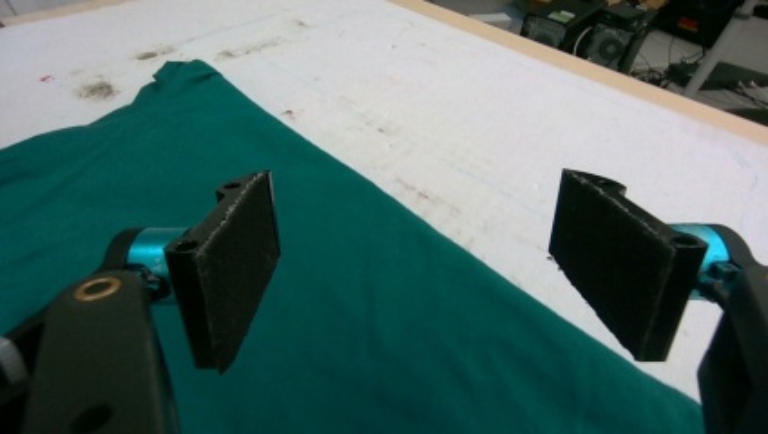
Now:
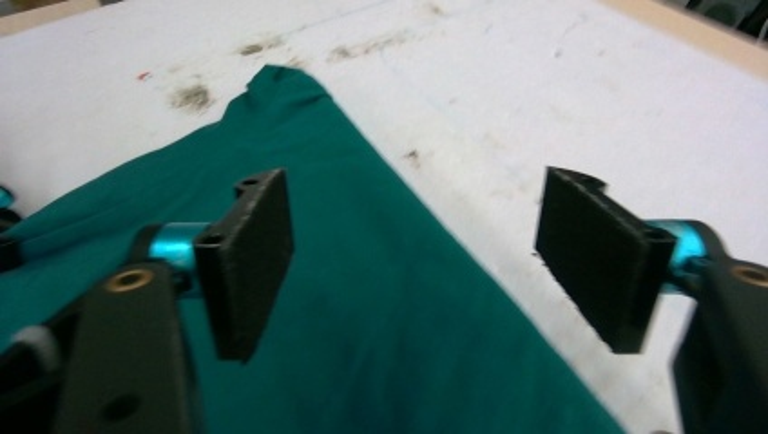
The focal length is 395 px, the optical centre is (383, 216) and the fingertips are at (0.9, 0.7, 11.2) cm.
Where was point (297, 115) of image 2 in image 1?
[202, 93]
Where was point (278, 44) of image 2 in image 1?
[170, 51]
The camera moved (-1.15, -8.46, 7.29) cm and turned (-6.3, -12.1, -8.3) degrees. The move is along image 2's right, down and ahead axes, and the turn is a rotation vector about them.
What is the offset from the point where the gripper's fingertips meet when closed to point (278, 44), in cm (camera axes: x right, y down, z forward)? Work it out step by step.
In image 1: (170, 51)
Lens distortion: small
Corrected for the turn = (170, 51) rotated by (6.3, 12.1, 8.3) degrees = (287, -10)
Shift in y = -10 - 44 = -54 px
Pixels from centre = -10 - 216 = -226 px
Depth = (focal length · move down - pixels from centre · move ahead) / shift = (395 · (-8.46) - (-226) · 7.29) / (-54) = (-3341.7 - (-1647.54)) / (-54) = -1694.16 / (-54) = 31.4 cm
Right of the camera ≈ -8.4 cm
Down from the camera ≈ -13.8 cm
From the fingertips = (right, down, depth) - fingertips = (-8.4, -13.8, 31.4) - (0.9, 0.7, 11.2) = (-9.3, -14.5, 20.2) cm
Between the fingers? no
